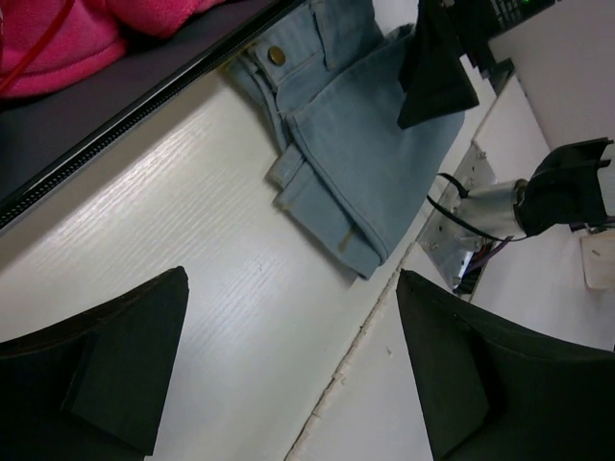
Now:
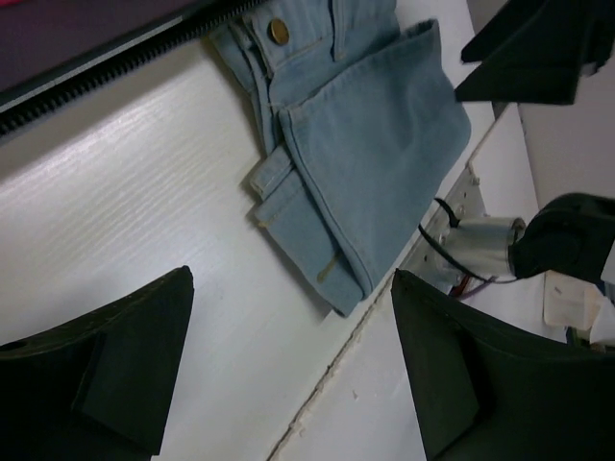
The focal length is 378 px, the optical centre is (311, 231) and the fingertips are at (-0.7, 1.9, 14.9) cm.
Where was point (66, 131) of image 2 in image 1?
[132, 153]
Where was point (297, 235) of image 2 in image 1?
[315, 214]
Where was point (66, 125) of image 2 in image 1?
[131, 149]
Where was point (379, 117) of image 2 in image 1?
[373, 110]
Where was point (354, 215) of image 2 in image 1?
[362, 193]
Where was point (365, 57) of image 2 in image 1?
[355, 62]
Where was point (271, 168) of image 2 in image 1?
[286, 162]
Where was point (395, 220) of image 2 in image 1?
[401, 194]
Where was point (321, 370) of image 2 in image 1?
[354, 329]
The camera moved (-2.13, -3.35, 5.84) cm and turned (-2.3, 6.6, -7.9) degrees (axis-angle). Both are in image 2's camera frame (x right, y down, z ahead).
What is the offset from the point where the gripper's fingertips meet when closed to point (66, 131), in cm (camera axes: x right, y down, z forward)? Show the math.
In image 1: (132, 153)
Lens distortion: small
Without the rotation = (132, 153) rotated by (2.3, -6.6, 7.9) degrees = (88, 103)
Parallax in y = 103 - 131 = -28 px
Pixels from centre = 103 - 231 = -128 px
Depth = (focal length × move down - pixels from centre × move ahead) / parallax = (378 × (-3.35) - (-128) × 5.84) / (-28) = (-1266.3 - (-747.52)) / (-28) = -518.78 / (-28) = 18.5 cm
Right of the camera ≈ -12.1 cm
Down from the camera ≈ -5.0 cm
From the fingertips = (right, down, depth) - fingertips = (-12.1, -5.0, 18.5) - (-0.7, 1.9, 14.9) = (-11.4, -6.9, 3.6) cm
Between the fingers? no
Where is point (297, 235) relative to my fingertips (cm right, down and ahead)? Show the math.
In image 1: (315, 214)
Lens distortion: small
Without the rotation = (315, 214) rotated by (2.3, -6.6, 7.9) degrees = (275, 196)
Parallax in y = 196 - 235 = -39 px
Pixels from centre = 196 - 231 = -35 px
Depth = (focal length × move down - pixels from centre × move ahead) / parallax = (378 × (-3.35) - (-35) × 5.84) / (-39) = (-1266.3 - (-204.4)) / (-39) = -1061.9 / (-39) = 27.2 cm
Right of the camera = (x - centre x) × depth / focal length = (297 - 311) × 27.2 / 378 = -1.0 cm
Down from the camera = (y - centre y) × depth / focal length = (235 - 231) × 27.2 / 378 = 0.3 cm
From the fingertips = (right, down, depth) - fingertips = (-1.0, 0.3, 27.2) - (-0.7, 1.9, 14.9) = (-0.3, -1.6, 12.3) cm
Between the fingers? no
